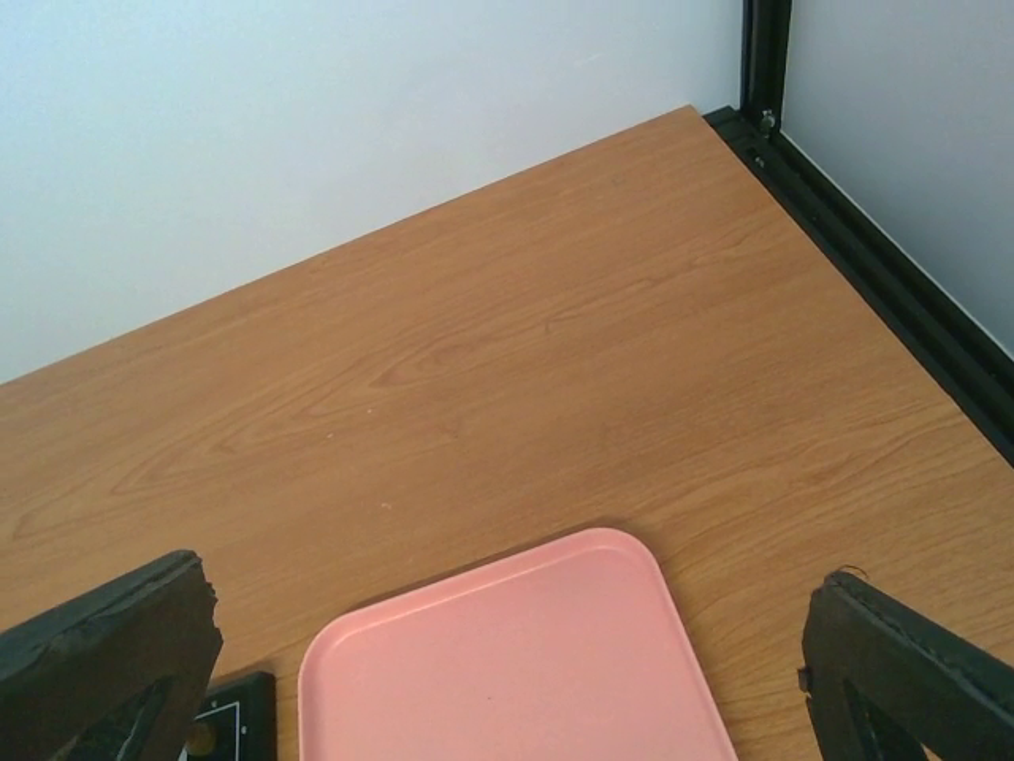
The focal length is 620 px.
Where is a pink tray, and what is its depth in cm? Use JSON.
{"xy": [547, 653], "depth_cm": 34.3}
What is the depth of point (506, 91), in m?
0.544
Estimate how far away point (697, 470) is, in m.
0.383
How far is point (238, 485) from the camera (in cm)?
47.6
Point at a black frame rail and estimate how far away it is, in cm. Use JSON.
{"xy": [953, 347], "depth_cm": 41.5}
